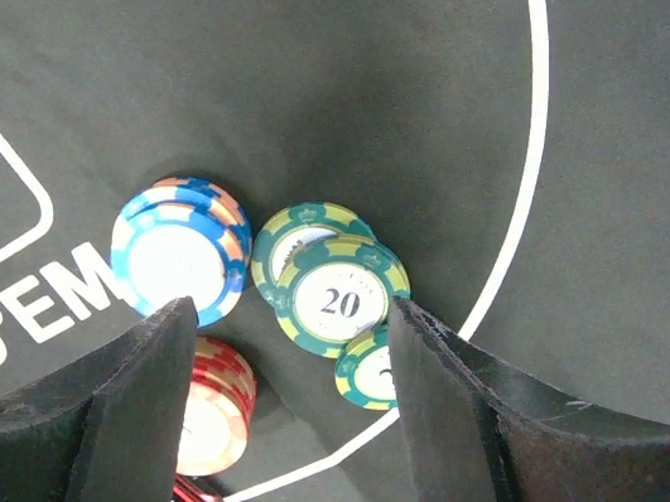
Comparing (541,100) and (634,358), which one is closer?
(541,100)

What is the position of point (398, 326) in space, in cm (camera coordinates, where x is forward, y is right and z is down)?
(13.8, 1.5, 1.9)

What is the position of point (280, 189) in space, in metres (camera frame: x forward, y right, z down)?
(0.159, -0.016, -0.018)

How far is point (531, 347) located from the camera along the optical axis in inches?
7.13

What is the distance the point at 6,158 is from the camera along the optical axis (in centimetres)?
15.6

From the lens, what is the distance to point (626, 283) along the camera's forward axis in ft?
0.560

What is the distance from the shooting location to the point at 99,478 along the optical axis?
0.073 m

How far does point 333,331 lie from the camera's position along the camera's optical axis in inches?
6.51

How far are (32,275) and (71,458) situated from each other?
129 millimetres

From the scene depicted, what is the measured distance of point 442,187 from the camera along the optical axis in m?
0.159

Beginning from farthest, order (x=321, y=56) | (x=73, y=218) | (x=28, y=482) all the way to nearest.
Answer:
(x=73, y=218) → (x=321, y=56) → (x=28, y=482)

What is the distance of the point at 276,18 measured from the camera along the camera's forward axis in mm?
140

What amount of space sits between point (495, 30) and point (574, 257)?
70mm

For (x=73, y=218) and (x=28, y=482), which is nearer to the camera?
(x=28, y=482)

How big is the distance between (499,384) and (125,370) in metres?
0.062

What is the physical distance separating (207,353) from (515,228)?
10.2cm

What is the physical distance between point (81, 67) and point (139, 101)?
18 mm

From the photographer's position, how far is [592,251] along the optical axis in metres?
0.167

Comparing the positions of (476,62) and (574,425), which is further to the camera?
(476,62)

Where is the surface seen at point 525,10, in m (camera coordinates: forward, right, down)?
(0.139, 0.047, -0.060)

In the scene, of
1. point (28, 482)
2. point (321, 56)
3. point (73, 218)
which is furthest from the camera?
point (73, 218)

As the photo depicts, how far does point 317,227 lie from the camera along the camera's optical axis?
0.518 feet

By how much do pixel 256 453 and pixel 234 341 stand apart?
0.050 m
